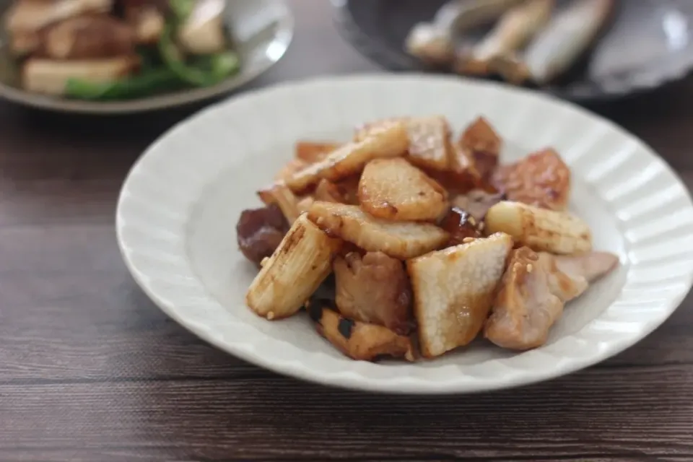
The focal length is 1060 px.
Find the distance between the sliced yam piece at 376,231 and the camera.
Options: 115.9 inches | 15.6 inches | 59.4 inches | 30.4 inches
15.6 inches
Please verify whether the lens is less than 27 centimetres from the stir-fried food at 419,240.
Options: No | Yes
No
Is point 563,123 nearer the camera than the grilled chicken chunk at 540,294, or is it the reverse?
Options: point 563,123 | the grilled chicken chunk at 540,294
the grilled chicken chunk at 540,294
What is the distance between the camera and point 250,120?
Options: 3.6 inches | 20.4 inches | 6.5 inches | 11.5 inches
20.4 inches
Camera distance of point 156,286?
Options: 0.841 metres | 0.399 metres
0.399 metres
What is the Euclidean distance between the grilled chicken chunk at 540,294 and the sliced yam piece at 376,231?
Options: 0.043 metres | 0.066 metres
0.066 metres
